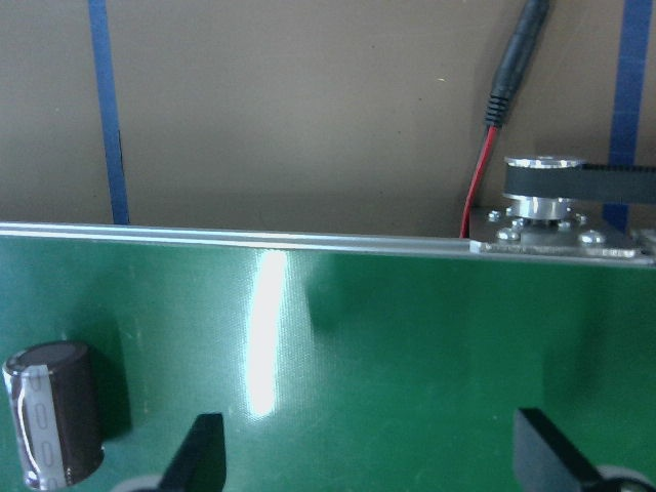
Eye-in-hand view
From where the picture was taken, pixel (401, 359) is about 0.162 m away.
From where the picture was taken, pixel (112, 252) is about 0.181 m away.
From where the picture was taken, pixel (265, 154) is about 0.231 m away.
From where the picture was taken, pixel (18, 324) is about 0.202 m away.
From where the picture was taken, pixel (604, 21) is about 0.184 m away.
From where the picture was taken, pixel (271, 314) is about 0.170 m away.
